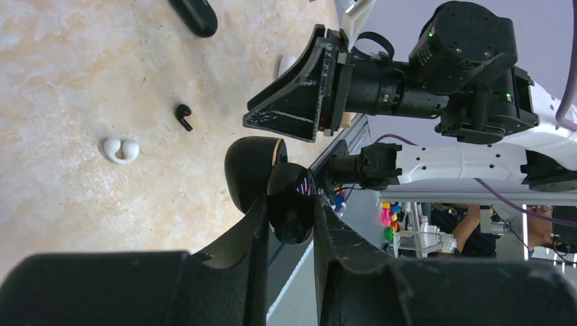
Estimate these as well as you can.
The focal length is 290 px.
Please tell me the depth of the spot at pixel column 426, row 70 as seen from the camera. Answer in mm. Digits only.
250
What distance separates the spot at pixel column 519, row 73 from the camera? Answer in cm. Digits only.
30.7
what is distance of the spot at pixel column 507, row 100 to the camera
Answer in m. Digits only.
0.287
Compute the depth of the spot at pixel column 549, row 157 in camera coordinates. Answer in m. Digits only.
0.430
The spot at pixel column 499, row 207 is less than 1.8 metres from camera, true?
yes
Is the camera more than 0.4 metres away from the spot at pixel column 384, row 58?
no
